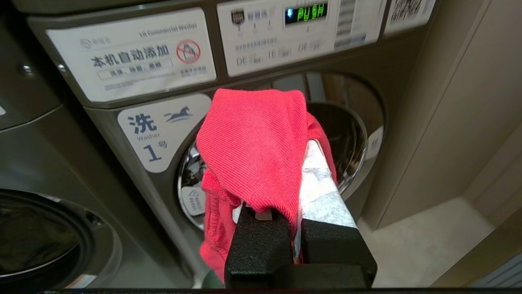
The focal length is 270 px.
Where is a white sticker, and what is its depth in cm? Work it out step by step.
Pixel: (131, 57)
Edges: (67, 67), (210, 46)
Span in the image = √((210 − 67)² + (67 − 46)²) = 145 px
Physical span ≈ 19.2 cm
Distance from the camera = focal length × physical span / span in the image = 270 × 19.2 / 145 = 35.8 cm
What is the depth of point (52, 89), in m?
0.40
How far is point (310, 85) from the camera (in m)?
0.49
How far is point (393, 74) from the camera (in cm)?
55.6
